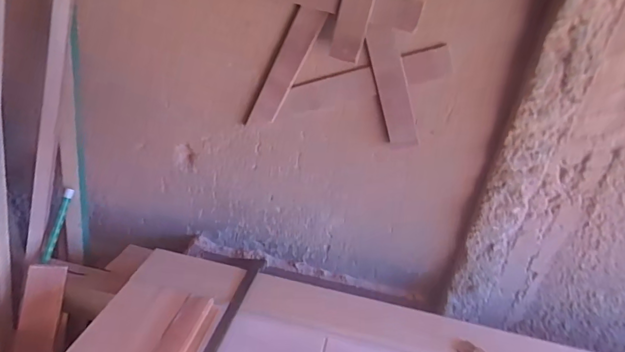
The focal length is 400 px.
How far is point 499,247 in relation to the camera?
97.0 centimetres

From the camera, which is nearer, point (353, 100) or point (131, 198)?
point (353, 100)

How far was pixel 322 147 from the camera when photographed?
3.263ft

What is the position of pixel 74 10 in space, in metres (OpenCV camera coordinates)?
(-0.539, -0.376, 0.913)

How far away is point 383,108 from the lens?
35.50 inches

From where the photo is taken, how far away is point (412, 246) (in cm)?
104.9

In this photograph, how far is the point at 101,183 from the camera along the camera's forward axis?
118.3 cm

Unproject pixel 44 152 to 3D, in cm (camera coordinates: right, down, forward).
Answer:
(-63.4, -5.6, 95.2)

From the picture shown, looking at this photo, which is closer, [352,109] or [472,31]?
[472,31]

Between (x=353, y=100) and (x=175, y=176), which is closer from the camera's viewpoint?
(x=353, y=100)

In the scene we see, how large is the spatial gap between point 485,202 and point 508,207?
4.8 cm

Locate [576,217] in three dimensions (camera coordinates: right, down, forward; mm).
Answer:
(601, 94, 917)

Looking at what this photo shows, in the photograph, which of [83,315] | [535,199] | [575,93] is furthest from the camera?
[83,315]

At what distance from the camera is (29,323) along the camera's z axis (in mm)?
945

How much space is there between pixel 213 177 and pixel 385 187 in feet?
1.53

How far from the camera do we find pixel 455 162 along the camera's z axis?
0.92 metres

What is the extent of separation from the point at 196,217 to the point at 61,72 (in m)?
0.49

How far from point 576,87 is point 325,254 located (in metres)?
0.71

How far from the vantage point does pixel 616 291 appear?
982 mm

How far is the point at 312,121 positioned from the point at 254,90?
0.16 meters

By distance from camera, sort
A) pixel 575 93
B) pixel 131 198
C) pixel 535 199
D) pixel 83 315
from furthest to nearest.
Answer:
pixel 131 198, pixel 83 315, pixel 535 199, pixel 575 93

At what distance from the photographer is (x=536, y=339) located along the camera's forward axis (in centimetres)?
103.8

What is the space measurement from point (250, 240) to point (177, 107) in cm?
42.1
